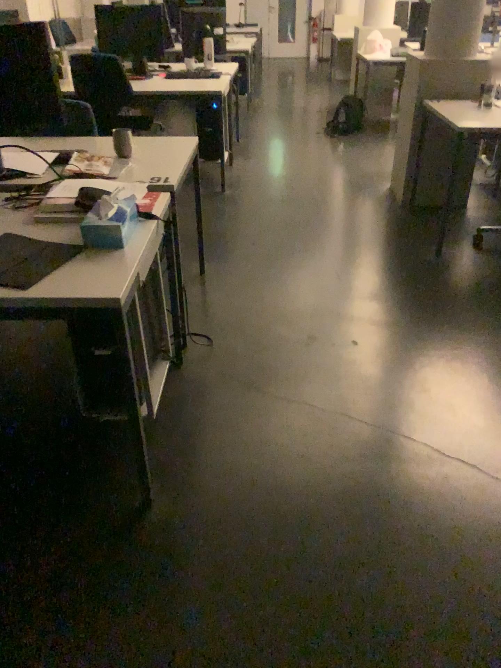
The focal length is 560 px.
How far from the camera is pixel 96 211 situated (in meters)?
1.66

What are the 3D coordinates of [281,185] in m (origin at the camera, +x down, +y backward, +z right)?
(-1.11, -4.39, 0.26)

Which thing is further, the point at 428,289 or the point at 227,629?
the point at 428,289

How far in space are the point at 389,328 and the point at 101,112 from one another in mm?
2610

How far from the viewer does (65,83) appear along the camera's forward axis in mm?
3645

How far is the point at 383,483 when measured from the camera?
1.77m

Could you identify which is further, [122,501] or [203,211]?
[203,211]

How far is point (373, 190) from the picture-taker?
14.0 feet

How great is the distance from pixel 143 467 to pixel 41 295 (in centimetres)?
63

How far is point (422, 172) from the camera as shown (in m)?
3.90

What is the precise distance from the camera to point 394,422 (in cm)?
202

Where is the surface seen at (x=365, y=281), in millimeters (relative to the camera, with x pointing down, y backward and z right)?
(-242, -3002, 624)

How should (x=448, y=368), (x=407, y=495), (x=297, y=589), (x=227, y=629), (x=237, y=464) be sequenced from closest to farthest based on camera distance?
1. (x=227, y=629)
2. (x=297, y=589)
3. (x=407, y=495)
4. (x=237, y=464)
5. (x=448, y=368)

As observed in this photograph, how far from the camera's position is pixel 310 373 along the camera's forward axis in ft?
7.53

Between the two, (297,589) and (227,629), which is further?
(297,589)

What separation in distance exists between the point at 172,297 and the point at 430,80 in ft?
8.46

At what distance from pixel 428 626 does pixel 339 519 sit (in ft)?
1.21

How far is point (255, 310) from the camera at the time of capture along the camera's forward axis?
2.76 metres

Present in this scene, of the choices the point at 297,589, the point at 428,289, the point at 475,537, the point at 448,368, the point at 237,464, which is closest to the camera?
the point at 297,589

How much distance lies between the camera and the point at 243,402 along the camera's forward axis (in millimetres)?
2139

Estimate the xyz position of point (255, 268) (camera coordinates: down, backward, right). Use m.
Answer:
(-0.33, -3.16, 0.04)

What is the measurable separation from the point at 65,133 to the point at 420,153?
240cm

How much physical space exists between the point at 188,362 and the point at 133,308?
0.81m
